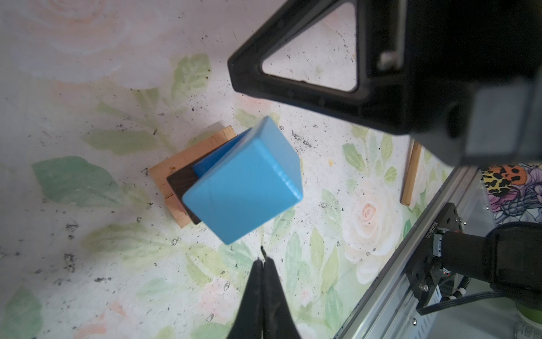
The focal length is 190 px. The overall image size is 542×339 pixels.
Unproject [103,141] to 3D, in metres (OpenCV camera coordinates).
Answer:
(-0.119, -0.015, 0.141)

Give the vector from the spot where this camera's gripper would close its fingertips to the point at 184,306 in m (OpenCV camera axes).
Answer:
(-0.065, 0.059, 0.062)

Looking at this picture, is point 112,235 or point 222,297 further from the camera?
point 222,297

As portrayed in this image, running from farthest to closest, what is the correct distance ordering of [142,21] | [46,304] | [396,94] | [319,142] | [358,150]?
1. [358,150]
2. [319,142]
3. [142,21]
4. [46,304]
5. [396,94]

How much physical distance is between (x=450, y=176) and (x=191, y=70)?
54.1cm

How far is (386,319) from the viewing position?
273mm

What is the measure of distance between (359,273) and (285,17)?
0.943ft

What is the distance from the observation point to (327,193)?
24.0cm

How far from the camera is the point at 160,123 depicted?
0.159 meters

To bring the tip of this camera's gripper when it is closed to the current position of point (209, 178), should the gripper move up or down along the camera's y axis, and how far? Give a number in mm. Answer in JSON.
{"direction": "up", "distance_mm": 46}

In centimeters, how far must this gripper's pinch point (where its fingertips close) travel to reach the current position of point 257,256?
10.2

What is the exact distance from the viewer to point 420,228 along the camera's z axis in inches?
12.98

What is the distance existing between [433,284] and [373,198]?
0.178 metres

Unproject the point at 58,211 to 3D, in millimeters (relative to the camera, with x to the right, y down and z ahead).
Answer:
(-137, 30, 127)

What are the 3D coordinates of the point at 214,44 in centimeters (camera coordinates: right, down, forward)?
(-4.9, -10.9, 18.8)

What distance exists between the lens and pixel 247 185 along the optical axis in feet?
0.223

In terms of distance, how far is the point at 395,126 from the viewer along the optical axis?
70 millimetres

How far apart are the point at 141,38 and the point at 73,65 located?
0.172 feet

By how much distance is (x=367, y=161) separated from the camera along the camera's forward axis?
282 mm

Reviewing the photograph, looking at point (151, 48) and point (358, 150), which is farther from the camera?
point (358, 150)

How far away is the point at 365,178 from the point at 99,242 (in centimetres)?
30.2

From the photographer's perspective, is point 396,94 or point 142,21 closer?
point 396,94

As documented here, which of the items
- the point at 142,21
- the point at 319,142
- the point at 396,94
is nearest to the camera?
the point at 396,94

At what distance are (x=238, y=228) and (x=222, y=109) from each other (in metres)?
0.135

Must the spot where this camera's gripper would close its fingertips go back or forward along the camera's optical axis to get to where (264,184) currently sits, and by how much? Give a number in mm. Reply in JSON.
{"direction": "back", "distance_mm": 27}

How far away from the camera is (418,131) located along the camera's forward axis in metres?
0.064

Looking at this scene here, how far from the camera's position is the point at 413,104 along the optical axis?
0.209 feet
